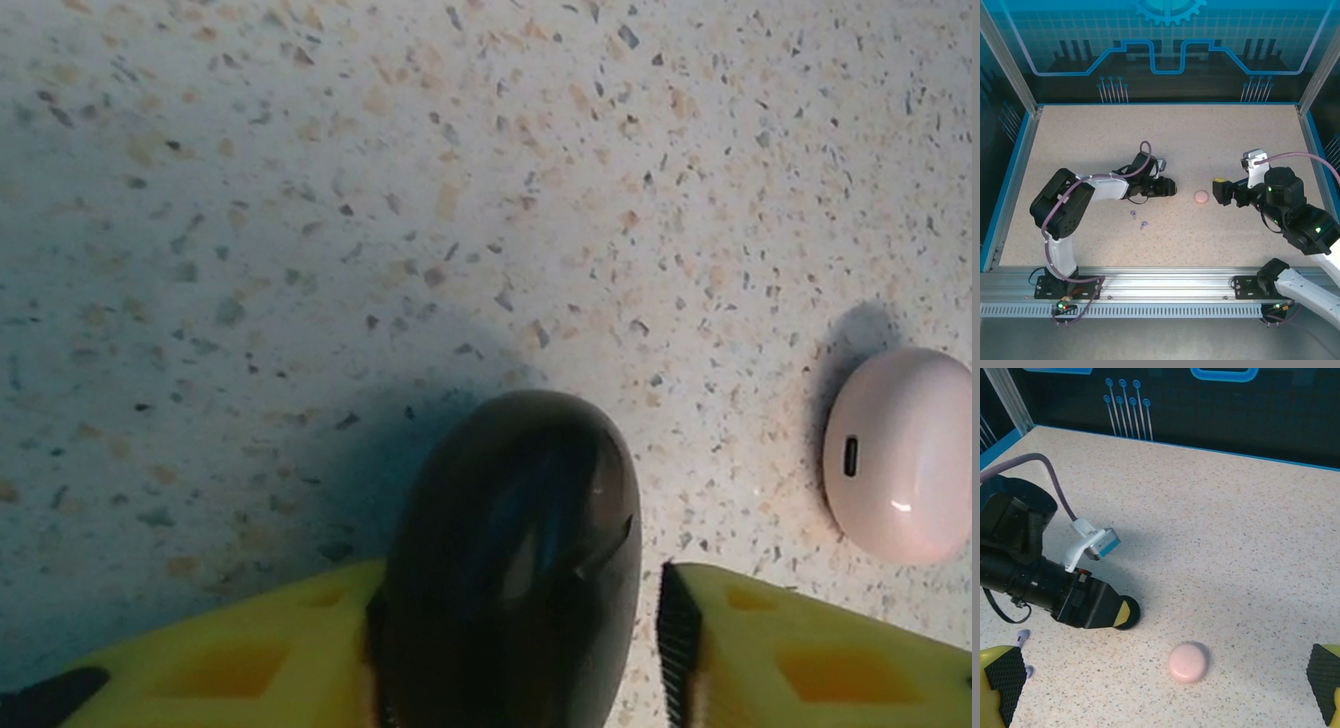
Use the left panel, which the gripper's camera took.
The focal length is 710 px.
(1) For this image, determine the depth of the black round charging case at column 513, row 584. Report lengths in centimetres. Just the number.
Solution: 7.1
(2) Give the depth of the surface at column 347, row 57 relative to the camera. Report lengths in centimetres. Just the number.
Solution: 9.6
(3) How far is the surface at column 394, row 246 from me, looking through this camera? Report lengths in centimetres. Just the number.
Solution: 10.1
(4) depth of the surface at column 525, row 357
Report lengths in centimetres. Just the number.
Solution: 11.3
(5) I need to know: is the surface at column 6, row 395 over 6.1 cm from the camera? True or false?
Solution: true
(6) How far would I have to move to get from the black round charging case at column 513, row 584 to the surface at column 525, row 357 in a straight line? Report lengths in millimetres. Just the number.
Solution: 48
